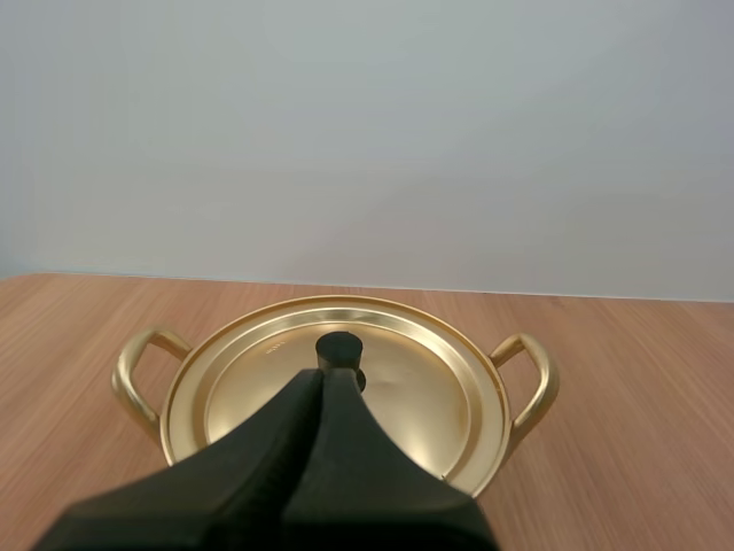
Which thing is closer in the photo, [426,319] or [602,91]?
[426,319]

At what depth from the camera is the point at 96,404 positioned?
0.971ft

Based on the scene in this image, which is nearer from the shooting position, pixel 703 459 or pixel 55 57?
pixel 703 459

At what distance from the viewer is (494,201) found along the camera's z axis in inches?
15.87

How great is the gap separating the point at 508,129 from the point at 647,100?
0.114m

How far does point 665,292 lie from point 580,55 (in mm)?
257

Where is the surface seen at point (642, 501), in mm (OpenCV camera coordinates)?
(155, 131, 256)

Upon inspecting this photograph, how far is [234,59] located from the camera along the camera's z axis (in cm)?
34.3

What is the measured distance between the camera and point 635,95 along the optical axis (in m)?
0.360

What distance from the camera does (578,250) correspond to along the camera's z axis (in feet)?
1.406

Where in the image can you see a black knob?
[338, 350]

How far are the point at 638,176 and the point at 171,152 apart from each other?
408 millimetres

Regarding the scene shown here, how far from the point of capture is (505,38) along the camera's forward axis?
1.109 feet

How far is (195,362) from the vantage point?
0.796 feet

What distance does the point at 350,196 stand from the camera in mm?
400

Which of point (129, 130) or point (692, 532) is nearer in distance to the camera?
point (692, 532)

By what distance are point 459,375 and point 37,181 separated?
39.8cm

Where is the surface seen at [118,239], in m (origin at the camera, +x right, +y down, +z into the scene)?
(-0.242, -0.033, 0.419)
